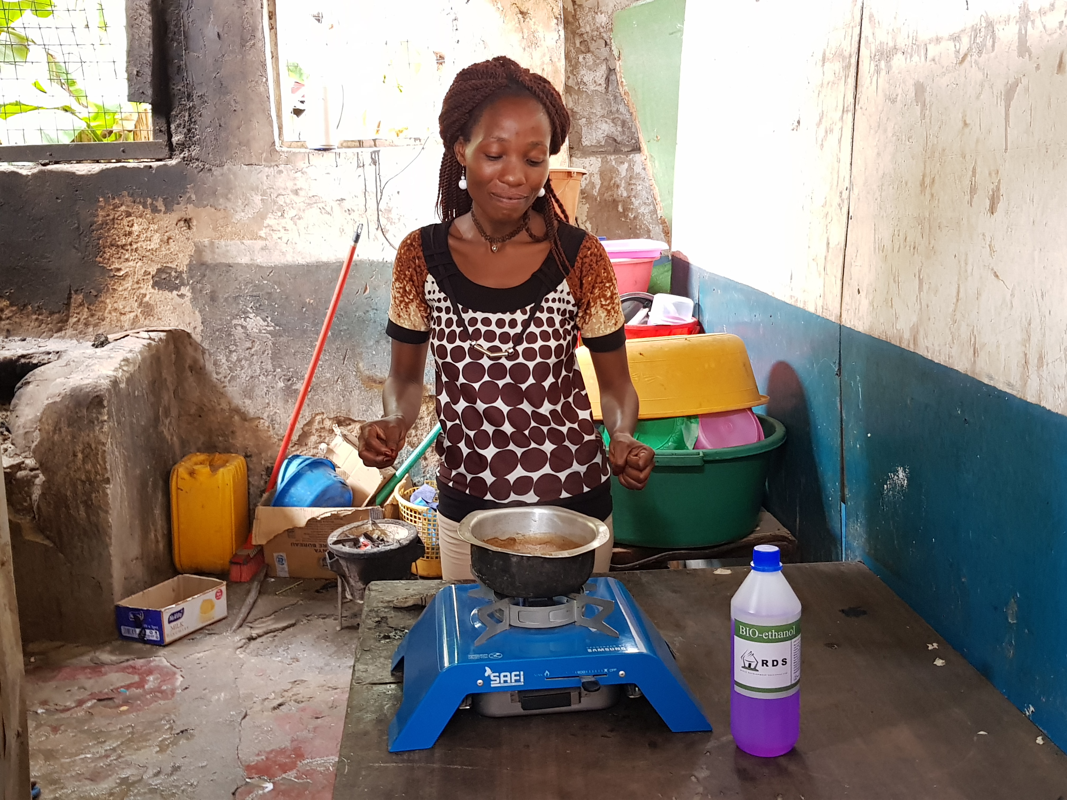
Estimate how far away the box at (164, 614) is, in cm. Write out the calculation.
Endpoints: (119, 631), (225, 585)
Physical span: about 37.2 cm
Span in pixels = sqrt((225 - 119)^2 + (631 - 585)^2) = 116 px
Focal length: about 800 px
Distance from the camera = focal length * physical span / span in pixels = 800 * 37.2 / 116 = 256.6 cm
